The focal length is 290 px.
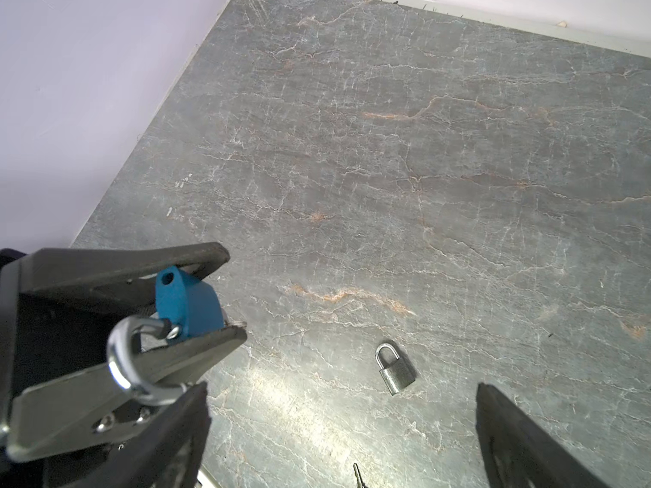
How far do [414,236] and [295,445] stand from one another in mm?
285

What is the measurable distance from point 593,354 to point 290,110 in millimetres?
506

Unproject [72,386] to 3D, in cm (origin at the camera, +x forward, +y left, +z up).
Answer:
(11.8, 9.7, -5.1)

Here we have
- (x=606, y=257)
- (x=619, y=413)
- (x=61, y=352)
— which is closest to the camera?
(x=61, y=352)

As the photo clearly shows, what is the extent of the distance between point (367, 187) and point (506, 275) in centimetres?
20.4

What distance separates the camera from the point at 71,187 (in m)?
0.555

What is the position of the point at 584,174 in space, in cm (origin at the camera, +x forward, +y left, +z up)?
(32.6, -31.0, 7.8)

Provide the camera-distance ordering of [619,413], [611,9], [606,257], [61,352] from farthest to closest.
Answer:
[611,9] → [606,257] → [619,413] → [61,352]

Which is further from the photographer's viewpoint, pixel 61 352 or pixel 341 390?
pixel 341 390

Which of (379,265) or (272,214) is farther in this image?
(272,214)

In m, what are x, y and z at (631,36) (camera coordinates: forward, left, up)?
(0.352, -0.404, 0.257)

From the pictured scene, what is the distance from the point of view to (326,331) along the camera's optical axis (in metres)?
0.381

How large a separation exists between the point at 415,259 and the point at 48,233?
2.139ft

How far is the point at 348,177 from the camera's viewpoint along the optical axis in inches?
16.63

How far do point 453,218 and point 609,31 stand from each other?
0.324 m

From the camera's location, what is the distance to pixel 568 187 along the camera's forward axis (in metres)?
0.328

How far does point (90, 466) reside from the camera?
14.0 cm

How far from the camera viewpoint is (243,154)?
0.496m

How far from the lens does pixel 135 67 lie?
56.3 centimetres

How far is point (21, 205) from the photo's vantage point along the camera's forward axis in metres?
0.517

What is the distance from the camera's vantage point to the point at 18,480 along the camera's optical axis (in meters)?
0.119

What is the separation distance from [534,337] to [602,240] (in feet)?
0.418
